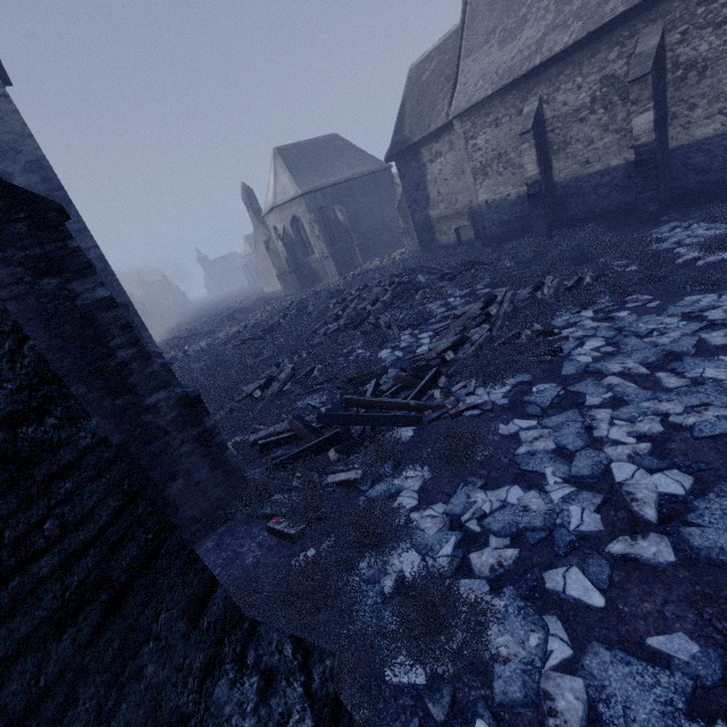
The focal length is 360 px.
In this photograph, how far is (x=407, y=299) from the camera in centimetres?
1473

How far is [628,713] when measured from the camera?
2.41 m

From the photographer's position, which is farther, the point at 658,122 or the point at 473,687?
the point at 658,122

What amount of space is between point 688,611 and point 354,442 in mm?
4404

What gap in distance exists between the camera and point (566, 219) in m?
17.1

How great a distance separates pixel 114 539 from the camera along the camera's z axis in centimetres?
101

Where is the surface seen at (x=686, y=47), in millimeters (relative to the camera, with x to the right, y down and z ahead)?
(10398, -10179, 11695)

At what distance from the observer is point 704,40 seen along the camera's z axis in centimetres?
1134

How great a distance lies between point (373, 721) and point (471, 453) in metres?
3.19

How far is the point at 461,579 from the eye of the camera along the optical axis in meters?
3.69

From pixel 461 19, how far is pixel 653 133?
12.5m

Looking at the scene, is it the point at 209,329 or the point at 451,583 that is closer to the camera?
the point at 451,583

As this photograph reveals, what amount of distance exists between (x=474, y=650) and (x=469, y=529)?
52.2 inches

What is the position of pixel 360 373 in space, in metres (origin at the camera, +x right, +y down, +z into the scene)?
(-0.07, 0.25, 9.58)

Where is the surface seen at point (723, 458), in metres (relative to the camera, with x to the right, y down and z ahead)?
(3.88, 1.02, 3.93)

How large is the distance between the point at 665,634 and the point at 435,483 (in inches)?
102

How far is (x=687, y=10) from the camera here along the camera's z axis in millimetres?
11328

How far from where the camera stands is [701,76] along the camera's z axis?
1174cm

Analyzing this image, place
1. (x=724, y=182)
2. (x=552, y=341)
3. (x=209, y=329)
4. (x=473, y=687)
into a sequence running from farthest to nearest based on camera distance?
(x=209, y=329), (x=724, y=182), (x=552, y=341), (x=473, y=687)

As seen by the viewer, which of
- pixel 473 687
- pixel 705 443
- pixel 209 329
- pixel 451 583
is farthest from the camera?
pixel 209 329

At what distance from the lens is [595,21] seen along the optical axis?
506 inches

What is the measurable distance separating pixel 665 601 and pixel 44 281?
7.18 meters

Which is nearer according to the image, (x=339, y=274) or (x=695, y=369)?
(x=695, y=369)
